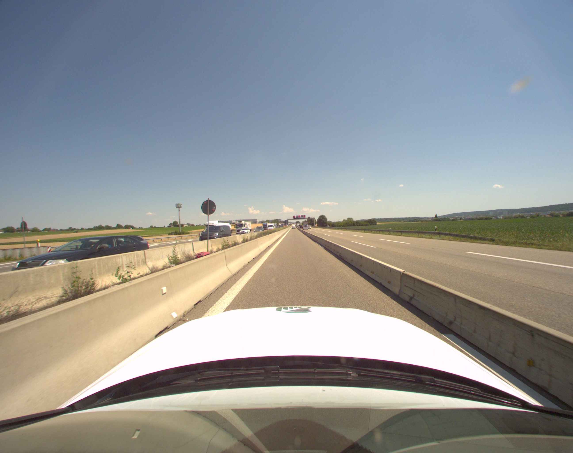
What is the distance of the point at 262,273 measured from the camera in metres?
6.90

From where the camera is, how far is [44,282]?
442 centimetres

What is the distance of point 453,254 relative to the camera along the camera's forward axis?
10771 millimetres

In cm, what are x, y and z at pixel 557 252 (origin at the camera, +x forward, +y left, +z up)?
(1096, -1363, -136)

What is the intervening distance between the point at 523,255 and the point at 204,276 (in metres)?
13.8

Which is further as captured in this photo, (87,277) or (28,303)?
(87,277)

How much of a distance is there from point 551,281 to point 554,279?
39 cm

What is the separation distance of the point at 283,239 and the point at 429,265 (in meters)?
17.3

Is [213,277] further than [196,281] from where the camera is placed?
Yes

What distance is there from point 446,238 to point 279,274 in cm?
2135

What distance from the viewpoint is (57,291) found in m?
4.61

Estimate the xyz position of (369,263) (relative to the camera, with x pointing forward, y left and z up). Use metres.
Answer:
(6.46, -2.38, -1.15)

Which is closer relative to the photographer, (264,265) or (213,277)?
(213,277)

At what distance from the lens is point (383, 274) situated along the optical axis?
5.46 metres

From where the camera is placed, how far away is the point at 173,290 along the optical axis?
3720mm

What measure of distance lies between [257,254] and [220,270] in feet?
16.8

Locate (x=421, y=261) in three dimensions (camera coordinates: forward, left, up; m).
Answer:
(8.86, -5.43, -1.46)

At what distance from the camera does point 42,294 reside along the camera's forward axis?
170 inches

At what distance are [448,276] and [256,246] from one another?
8.78 m

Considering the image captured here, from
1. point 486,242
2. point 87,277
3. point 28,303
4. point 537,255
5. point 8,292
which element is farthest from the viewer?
point 486,242

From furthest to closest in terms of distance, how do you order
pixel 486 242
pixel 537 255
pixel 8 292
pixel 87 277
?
pixel 486 242
pixel 537 255
pixel 87 277
pixel 8 292

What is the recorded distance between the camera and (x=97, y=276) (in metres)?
5.02

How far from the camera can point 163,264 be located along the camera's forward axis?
7.85 meters
